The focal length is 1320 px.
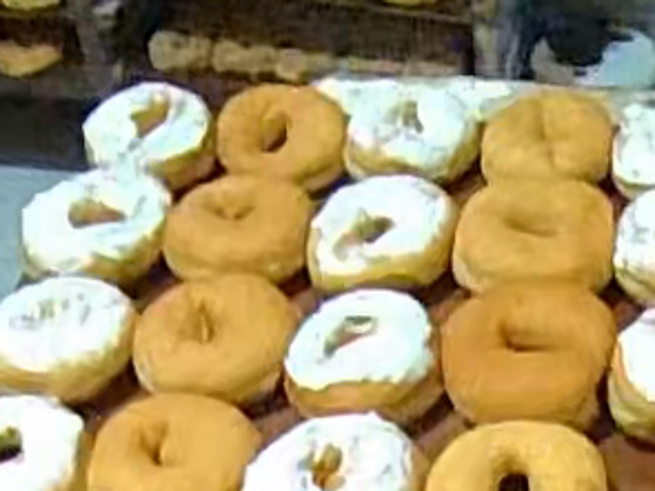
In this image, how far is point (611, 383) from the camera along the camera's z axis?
706mm

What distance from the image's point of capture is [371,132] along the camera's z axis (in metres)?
0.93

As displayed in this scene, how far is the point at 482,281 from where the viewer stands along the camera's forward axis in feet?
2.61

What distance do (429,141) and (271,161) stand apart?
0.364 ft

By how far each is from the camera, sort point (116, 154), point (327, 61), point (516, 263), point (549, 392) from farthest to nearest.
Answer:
point (327, 61) > point (116, 154) > point (516, 263) > point (549, 392)

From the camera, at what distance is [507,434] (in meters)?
0.69

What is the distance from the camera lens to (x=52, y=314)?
31.79 inches

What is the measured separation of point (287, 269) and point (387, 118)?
155 millimetres

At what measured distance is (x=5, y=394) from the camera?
769 mm

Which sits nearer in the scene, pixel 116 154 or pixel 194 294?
pixel 194 294

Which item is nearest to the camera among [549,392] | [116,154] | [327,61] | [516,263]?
[549,392]

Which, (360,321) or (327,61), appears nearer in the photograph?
(360,321)

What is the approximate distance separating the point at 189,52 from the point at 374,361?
1.53m

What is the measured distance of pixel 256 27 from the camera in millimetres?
2138

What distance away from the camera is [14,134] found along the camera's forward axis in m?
2.54

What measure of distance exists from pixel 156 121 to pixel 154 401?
11.37 inches

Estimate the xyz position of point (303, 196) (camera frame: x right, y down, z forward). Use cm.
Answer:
(-1.6, -3.3, 90.6)

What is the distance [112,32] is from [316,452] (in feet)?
5.46

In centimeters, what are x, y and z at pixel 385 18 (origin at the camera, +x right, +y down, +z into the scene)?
(9.0, -35.0, 206.3)

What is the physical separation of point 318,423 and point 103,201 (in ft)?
0.85

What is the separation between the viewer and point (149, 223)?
87.6 cm

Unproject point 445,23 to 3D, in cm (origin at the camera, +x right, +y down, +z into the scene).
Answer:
(18.6, -34.9, 208.8)

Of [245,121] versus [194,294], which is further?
[245,121]
